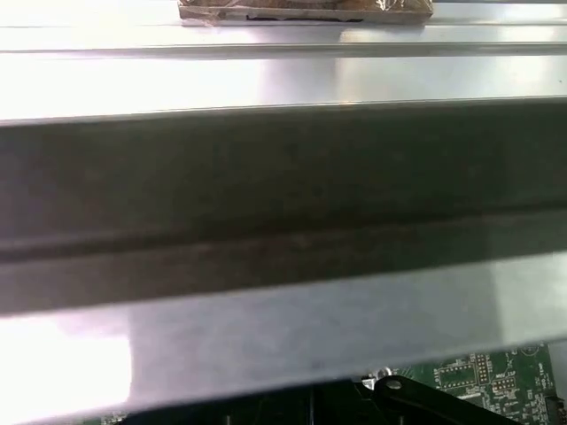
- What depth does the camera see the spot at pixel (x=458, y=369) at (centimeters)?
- Around 18.3 cm.
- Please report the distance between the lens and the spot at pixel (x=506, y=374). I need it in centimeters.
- Around 18.6 cm.
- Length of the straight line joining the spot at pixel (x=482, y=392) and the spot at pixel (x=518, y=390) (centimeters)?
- Around 2.1 cm.
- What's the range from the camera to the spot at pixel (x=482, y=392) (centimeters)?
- Around 18.3 cm.
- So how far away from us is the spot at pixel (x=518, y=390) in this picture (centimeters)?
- Around 18.6 cm.
